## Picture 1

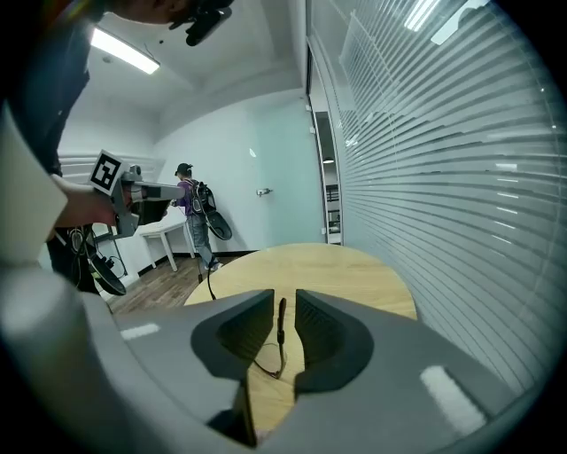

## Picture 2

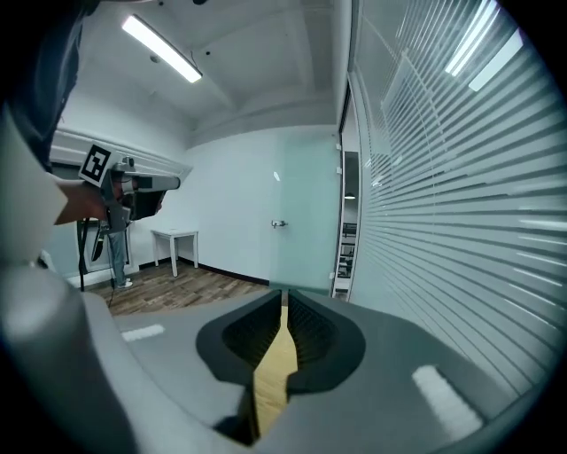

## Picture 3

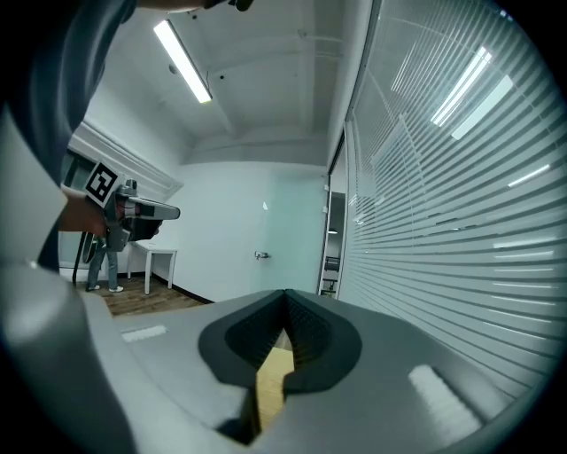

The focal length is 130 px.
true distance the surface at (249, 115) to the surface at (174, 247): 283 centimetres
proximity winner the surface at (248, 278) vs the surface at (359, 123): The surface at (359, 123)
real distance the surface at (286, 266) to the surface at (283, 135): 230 centimetres
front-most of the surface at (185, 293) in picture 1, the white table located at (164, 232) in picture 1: The surface at (185, 293) in picture 1
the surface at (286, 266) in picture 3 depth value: 172 centimetres
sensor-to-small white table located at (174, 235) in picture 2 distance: 180 centimetres
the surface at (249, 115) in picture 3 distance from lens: 211 centimetres
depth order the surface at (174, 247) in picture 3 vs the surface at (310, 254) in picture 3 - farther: The surface at (174, 247) in picture 3
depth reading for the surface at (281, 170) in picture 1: 172 centimetres
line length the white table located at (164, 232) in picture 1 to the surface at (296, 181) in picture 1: 219 centimetres
